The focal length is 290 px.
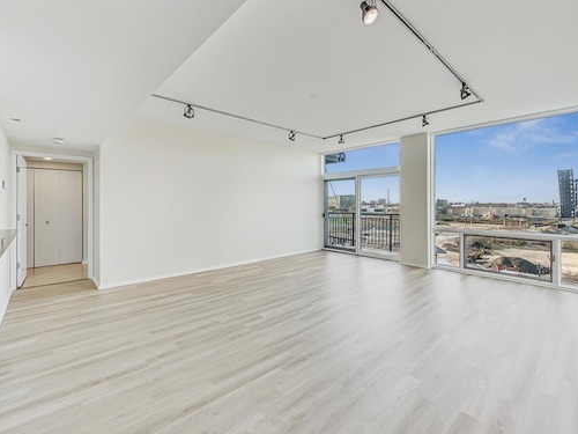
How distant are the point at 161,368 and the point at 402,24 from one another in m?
3.29

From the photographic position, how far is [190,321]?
3155 mm

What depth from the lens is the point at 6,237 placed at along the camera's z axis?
6.06ft

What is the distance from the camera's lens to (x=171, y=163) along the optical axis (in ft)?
16.9

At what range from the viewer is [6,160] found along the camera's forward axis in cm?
417

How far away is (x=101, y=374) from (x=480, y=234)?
5.49m

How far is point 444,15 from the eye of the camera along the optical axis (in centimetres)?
212

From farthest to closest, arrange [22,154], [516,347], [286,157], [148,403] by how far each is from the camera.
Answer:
1. [286,157]
2. [22,154]
3. [516,347]
4. [148,403]

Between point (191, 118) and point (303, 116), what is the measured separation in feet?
5.79

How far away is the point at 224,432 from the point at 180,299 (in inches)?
101

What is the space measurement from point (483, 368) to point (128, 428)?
2.42 m

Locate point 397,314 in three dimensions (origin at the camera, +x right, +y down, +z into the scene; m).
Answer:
(1.26, 1.12, 3.15)

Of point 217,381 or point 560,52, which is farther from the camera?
point 560,52

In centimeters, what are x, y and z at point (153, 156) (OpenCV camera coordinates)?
(-221, -98, 498)

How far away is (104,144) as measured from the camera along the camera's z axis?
180 inches

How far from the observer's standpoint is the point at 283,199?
22.8 ft

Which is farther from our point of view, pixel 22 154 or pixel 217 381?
pixel 22 154

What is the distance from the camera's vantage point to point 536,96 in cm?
345

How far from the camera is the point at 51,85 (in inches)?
97.1

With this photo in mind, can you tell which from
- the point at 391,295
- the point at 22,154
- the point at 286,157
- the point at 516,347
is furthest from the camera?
the point at 286,157

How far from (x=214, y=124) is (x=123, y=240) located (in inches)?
94.0

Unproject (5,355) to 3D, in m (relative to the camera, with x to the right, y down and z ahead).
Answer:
(-2.33, 1.16, 2.54)

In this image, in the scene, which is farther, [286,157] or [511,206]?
[286,157]
